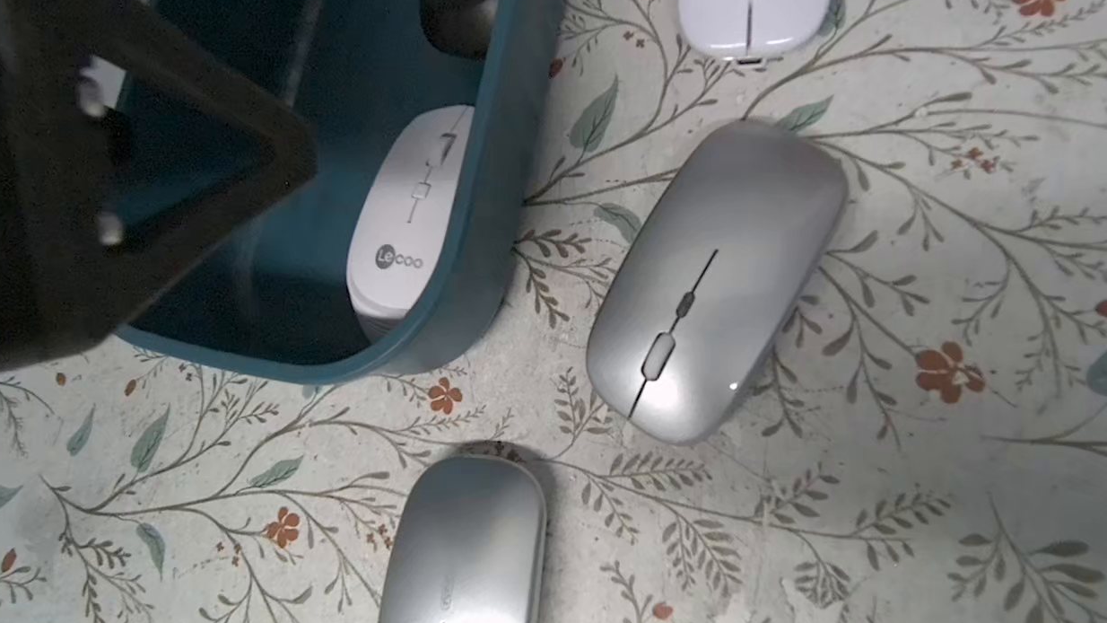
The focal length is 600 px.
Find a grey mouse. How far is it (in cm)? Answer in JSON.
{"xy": [721, 260], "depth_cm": 19.8}
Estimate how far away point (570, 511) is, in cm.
22.3
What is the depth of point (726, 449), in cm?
21.1
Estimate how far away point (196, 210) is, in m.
0.135
